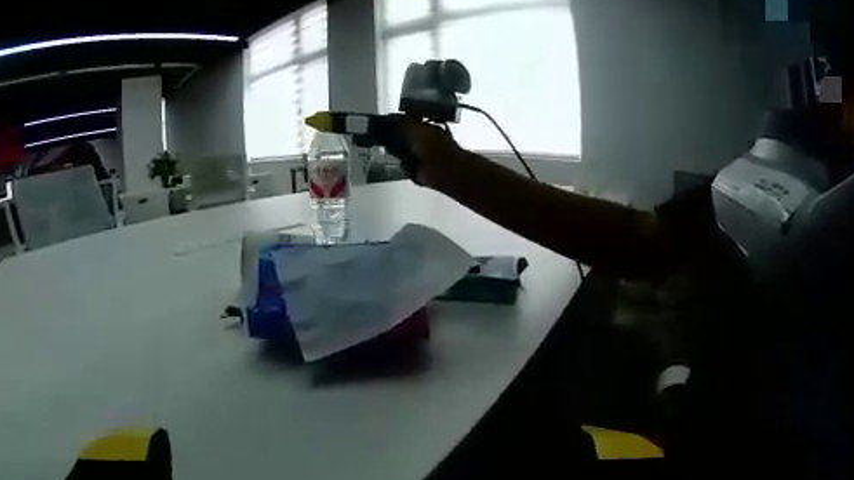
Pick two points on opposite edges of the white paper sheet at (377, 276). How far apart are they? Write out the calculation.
Physical size ≈ 13.1 cm
Endpoints: (287, 310), (458, 246)
Size in the image = sqrt((458 - 287)^2 + (310 - 246)^2) = 183 px
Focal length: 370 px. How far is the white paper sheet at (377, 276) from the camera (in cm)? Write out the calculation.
Distance = focal length * physical size / size in the image = 370 * 13.1 / 183 = 26.5 cm
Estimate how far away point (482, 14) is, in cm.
232.1
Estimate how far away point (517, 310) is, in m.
0.330
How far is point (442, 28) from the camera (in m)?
2.587
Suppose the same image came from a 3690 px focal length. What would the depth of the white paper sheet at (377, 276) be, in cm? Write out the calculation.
Distance = focal length * physical size / size in the image = 3690 * 13.1 / 183 = 264.1 cm
